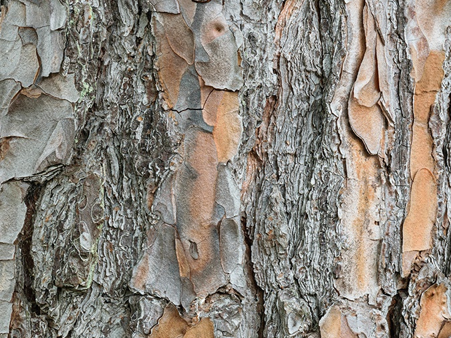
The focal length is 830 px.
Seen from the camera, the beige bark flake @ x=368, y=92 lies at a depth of 515 millimetres.
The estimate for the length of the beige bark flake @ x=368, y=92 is 90 millimetres.
